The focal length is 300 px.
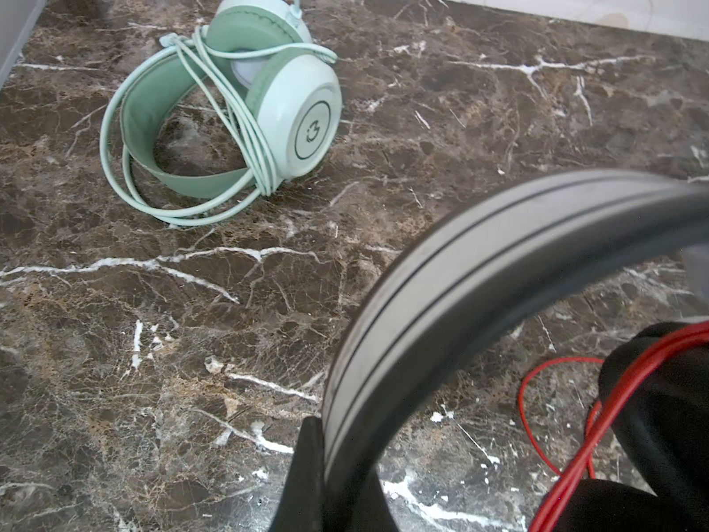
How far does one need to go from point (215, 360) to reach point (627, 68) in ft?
1.939

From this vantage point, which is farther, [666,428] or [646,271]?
[646,271]

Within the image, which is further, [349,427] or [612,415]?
[612,415]

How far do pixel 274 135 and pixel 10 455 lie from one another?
323 millimetres

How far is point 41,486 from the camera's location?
0.215 m

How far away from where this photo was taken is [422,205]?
1.066 feet

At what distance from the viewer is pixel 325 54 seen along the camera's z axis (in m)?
0.262

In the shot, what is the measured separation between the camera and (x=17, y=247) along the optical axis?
258 millimetres

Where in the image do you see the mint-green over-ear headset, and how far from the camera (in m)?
[289,101], 0.228 m

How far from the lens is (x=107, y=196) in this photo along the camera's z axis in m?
0.282

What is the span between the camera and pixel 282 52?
23.5cm

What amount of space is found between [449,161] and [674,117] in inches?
11.68

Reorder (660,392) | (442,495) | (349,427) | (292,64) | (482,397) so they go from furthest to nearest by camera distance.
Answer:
1. (482,397)
2. (442,495)
3. (292,64)
4. (660,392)
5. (349,427)

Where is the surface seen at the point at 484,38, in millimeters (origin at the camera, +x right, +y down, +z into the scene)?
(166, -274, 401)

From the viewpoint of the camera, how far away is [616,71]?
16.22 inches

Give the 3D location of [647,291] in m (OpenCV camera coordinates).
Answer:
(0.297, 0.025, 0.331)

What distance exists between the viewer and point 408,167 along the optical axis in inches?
13.20

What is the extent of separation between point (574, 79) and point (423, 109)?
8.04 inches
